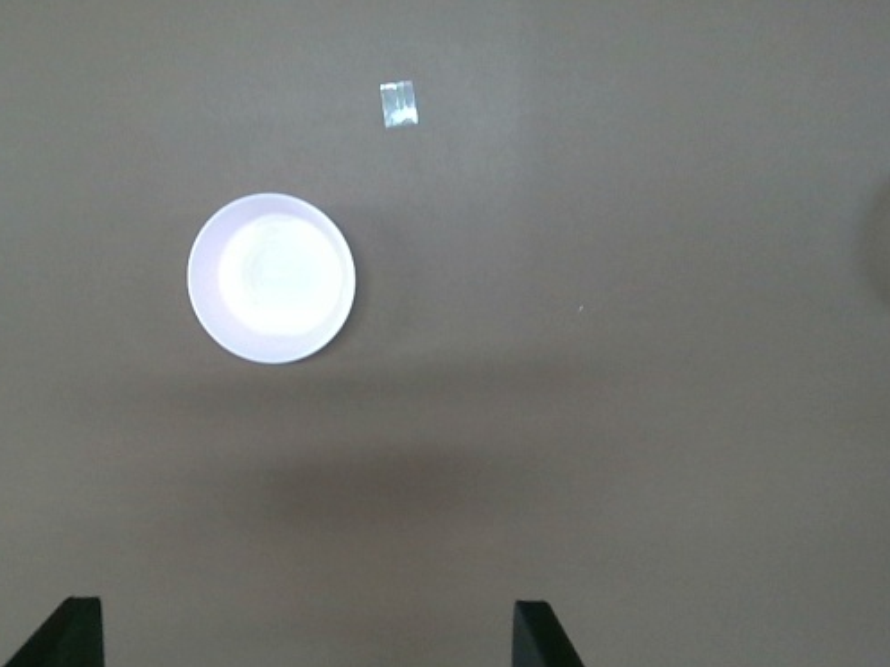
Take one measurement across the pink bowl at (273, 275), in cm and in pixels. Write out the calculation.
True span ≈ 12.6 cm
Edges: (210, 217), (332, 339)
Span in pixels = √((332 − 210)² + (339 − 217)²) = 173 px
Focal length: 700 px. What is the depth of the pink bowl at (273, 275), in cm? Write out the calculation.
Depth = focal length × true span ÷ span in pixels = 700 × 12.6 ÷ 173 = 51.0 cm
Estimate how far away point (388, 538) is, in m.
0.569
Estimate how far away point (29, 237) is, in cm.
53.5
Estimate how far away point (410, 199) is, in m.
0.520
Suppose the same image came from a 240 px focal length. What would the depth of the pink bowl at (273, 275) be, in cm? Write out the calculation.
Depth = focal length × true span ÷ span in pixels = 240 × 12.6 ÷ 173 = 17.5 cm
